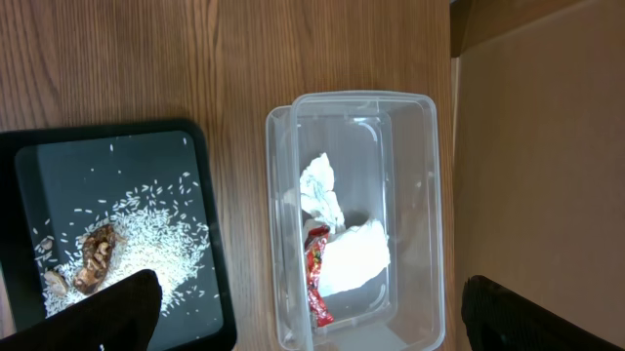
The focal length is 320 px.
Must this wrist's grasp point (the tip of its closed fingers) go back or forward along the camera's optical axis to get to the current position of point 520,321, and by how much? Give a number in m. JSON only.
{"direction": "back", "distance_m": 0.025}

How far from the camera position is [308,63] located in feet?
1.410

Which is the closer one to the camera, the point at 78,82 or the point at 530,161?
the point at 78,82

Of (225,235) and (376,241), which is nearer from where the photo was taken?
(225,235)

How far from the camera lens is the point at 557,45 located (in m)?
0.418

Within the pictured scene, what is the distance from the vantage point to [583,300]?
1.226 ft

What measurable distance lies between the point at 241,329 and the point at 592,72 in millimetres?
535

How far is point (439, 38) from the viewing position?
0.525 metres

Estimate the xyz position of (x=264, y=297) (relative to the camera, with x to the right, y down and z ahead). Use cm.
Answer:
(-6.5, 15.9, 41.4)

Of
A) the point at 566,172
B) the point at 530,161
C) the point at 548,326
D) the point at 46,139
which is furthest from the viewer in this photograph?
the point at 530,161

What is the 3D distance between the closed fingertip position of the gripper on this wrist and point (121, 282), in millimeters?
51

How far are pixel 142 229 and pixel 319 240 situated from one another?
0.661 feet

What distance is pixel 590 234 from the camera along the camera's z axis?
0.370 m

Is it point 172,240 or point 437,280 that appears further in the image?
point 437,280

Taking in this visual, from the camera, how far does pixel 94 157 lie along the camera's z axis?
1.083 feet

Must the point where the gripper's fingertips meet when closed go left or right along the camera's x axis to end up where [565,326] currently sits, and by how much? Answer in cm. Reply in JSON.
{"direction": "right", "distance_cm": 5.2}

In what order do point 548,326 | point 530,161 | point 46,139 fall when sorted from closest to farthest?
point 548,326 < point 46,139 < point 530,161

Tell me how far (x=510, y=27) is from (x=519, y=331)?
54.8 cm

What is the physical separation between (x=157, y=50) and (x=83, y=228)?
0.209m

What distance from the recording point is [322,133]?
1.432 feet

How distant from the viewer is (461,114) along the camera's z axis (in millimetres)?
557

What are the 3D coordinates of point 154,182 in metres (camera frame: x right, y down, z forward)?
(-0.179, 0.007, 0.354)

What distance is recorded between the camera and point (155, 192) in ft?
1.165

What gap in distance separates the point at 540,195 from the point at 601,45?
0.630ft

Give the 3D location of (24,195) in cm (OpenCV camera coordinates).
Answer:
(-28.3, 1.8, 30.7)

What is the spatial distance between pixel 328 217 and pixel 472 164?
0.282 m

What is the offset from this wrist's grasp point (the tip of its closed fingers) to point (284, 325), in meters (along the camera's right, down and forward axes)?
(-0.039, 0.166, 0.329)
